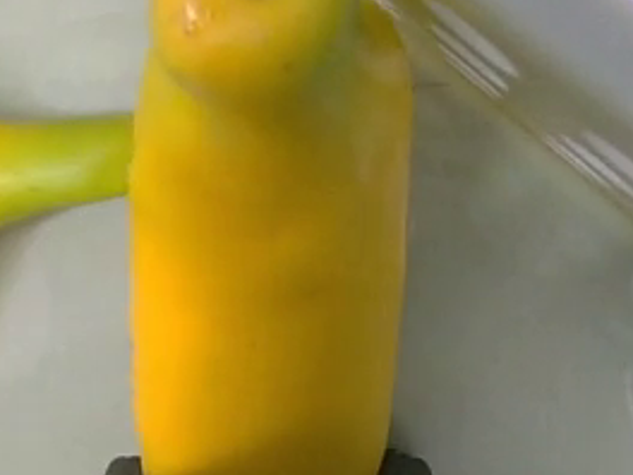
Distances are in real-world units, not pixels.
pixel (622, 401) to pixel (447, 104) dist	5.1 centimeters
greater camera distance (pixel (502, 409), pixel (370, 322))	pixel (502, 409)
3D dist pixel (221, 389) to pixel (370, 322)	1.9 centimeters
